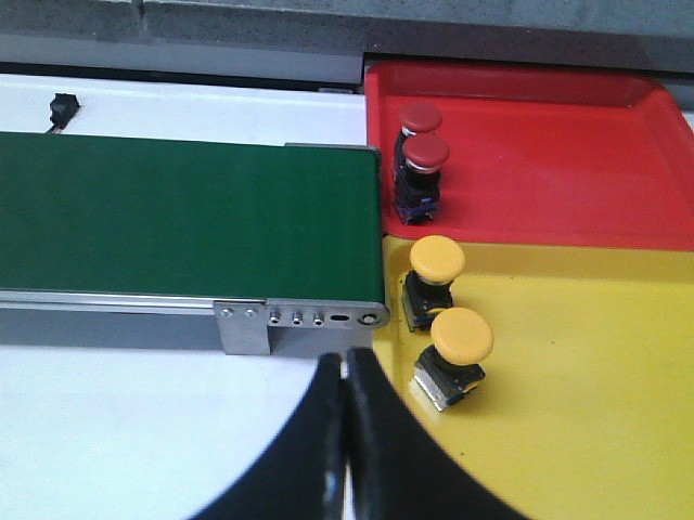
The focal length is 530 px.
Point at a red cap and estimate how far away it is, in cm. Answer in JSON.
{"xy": [420, 118], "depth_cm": 44.6}
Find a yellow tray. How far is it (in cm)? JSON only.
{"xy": [575, 428], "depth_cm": 36.4}
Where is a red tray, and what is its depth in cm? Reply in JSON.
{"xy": [569, 157], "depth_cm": 53.8}
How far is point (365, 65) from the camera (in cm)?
57.2
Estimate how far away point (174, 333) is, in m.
0.402
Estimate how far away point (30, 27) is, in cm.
54.1
